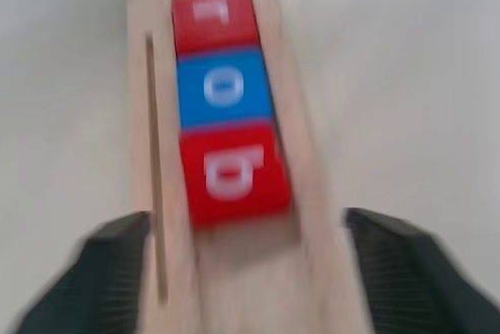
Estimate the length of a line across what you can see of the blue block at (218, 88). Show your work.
Physical span ≈ 3.1 cm
Edges: (179, 93), (267, 83)
Apparent span = √((267 − 179)² + (93 − 83)²) = 89 px
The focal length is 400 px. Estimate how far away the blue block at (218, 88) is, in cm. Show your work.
Distance from the camera = focal length × physical span ÷ apparent span = 400 × 3.1 ÷ 89 = 13.9 cm
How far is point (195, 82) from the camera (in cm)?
14.1
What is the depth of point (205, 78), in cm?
14.2
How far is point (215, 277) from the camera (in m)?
0.118
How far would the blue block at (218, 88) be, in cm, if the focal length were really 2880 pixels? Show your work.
Distance from the camera = focal length × physical span ÷ apparent span = 2880 × 3.1 ÷ 89 = 100.3 cm
